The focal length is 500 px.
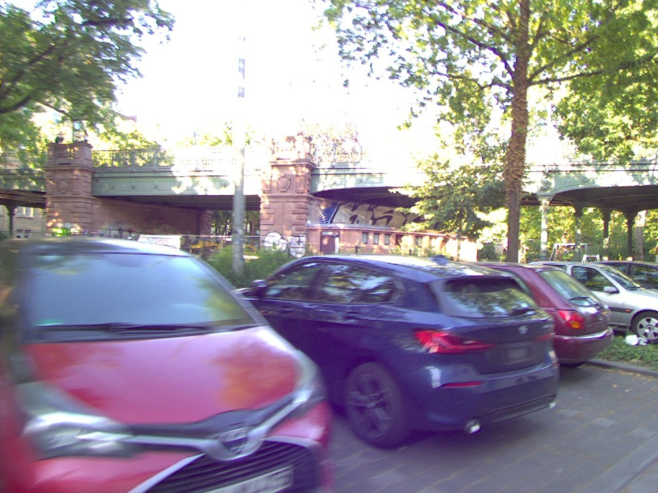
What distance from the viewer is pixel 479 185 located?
1848 cm

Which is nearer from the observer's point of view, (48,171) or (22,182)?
(48,171)

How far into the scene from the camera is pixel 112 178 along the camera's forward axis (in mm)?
32503

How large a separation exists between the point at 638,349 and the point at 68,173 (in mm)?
32953

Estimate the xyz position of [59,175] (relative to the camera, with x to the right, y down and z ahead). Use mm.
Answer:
(-17438, -4387, 31878)

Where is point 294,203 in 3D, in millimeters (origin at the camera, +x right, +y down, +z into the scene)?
(-1989, -2380, 28546)

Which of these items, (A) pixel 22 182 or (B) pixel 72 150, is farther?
(A) pixel 22 182

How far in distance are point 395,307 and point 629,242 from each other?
44.6 metres

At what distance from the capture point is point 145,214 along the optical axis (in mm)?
36504

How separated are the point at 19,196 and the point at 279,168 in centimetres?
2338

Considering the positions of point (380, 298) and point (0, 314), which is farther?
point (380, 298)

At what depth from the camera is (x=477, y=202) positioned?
68.4 ft

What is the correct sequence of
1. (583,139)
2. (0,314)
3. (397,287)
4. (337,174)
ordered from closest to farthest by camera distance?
(0,314) → (397,287) → (583,139) → (337,174)

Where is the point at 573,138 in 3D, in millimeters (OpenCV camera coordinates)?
(8993, -3805, 18753)

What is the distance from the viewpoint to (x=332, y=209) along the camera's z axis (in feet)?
101

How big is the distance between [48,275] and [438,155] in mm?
17848

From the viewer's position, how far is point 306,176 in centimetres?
2842

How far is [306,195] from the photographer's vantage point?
28.4 meters

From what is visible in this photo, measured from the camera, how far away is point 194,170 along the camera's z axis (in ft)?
102

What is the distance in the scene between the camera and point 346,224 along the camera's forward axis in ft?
91.2

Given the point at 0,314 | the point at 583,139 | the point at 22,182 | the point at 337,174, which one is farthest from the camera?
the point at 22,182

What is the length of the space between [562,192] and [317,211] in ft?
44.8

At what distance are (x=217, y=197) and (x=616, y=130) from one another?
82.7 feet
